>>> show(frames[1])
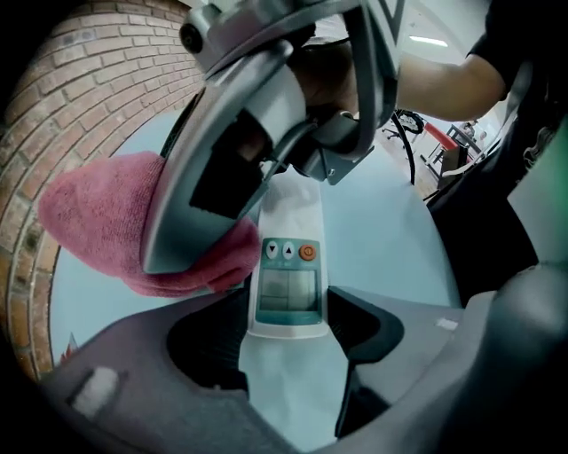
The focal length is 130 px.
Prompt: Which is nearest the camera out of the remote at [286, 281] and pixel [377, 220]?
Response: remote at [286, 281]

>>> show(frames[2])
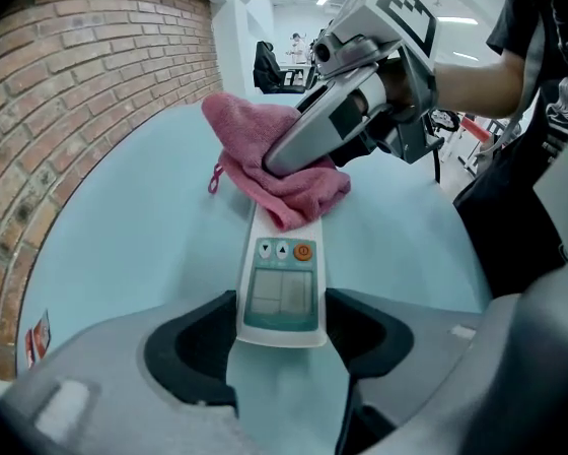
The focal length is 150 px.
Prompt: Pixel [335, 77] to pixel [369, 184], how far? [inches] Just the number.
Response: 4.7

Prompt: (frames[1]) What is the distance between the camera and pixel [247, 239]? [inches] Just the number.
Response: 3.7

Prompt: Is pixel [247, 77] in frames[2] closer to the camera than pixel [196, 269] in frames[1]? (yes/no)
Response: no

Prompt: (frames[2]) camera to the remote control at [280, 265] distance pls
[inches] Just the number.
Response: 3.9

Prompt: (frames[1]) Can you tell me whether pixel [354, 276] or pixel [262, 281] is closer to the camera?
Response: pixel [262, 281]

